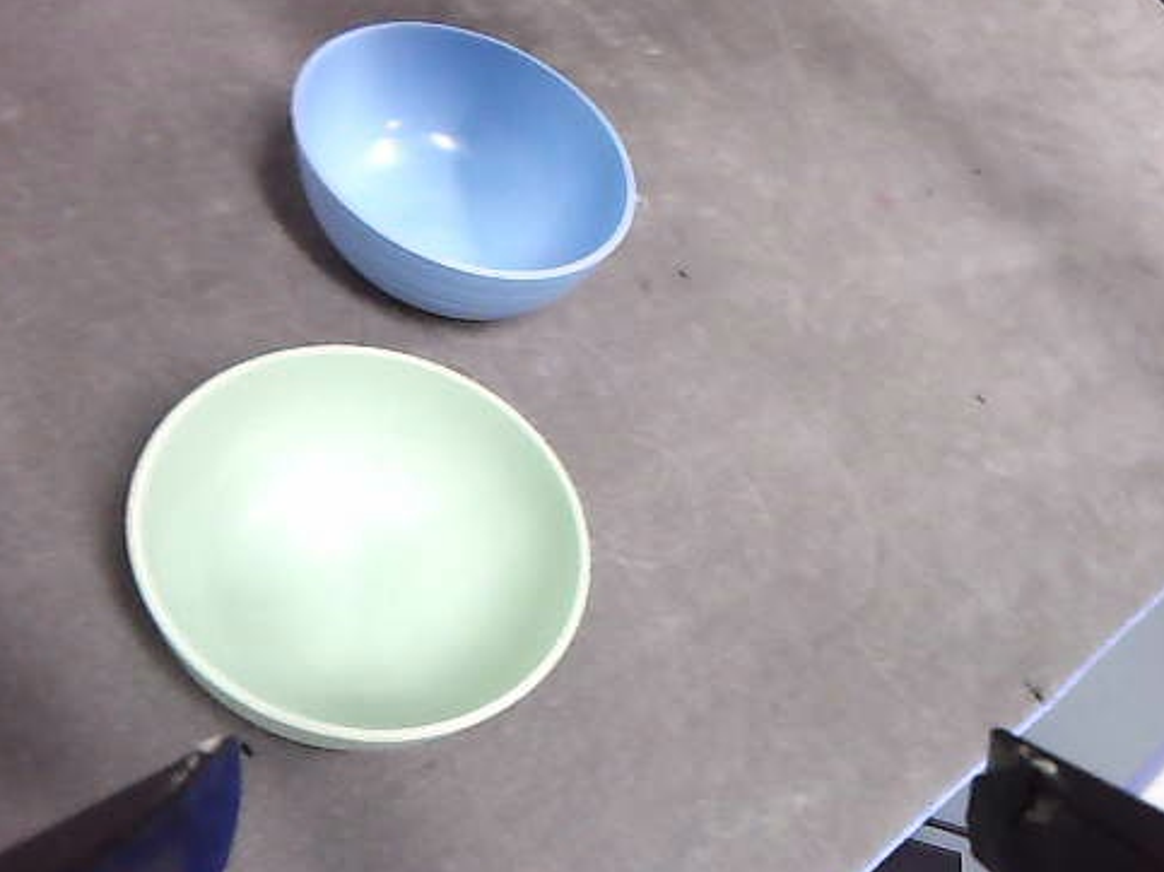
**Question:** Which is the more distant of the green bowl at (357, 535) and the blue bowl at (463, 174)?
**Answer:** The blue bowl, by depth.

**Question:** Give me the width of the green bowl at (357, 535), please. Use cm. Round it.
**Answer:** Probably around 14 cm.

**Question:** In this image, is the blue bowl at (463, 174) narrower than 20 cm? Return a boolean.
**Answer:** true

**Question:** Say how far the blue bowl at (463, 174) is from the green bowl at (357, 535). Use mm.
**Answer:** Close to 194 mm.

